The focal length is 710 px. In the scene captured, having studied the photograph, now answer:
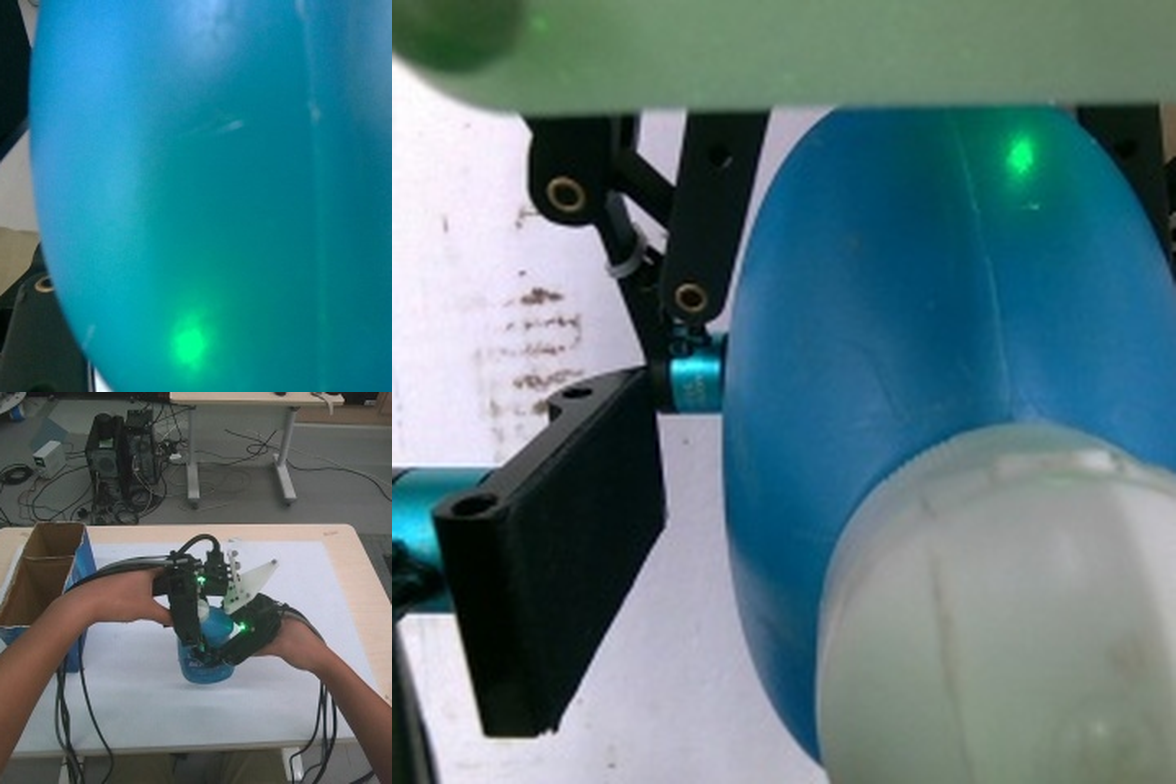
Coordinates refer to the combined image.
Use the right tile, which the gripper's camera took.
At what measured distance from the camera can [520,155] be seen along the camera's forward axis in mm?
298

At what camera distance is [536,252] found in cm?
30.0

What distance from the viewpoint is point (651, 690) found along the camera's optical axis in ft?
1.02

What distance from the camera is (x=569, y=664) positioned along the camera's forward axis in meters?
0.08

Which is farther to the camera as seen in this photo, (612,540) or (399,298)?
(399,298)

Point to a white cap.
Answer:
[1060,628]

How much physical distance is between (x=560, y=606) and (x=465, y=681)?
0.28 metres

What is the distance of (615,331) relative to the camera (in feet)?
0.98

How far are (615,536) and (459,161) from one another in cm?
25.8

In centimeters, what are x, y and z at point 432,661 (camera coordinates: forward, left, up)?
(31.6, 14.6, -11.3)

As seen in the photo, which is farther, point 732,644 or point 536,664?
point 732,644

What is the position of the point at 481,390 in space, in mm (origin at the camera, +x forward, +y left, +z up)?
(306, 122, 1)

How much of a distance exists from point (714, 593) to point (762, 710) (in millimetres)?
56

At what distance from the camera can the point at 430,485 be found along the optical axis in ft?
0.28

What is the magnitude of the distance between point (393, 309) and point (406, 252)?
23 mm

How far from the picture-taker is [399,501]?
83 mm

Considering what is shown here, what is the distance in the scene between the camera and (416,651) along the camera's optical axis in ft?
1.04

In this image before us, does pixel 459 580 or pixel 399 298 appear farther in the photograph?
pixel 399 298
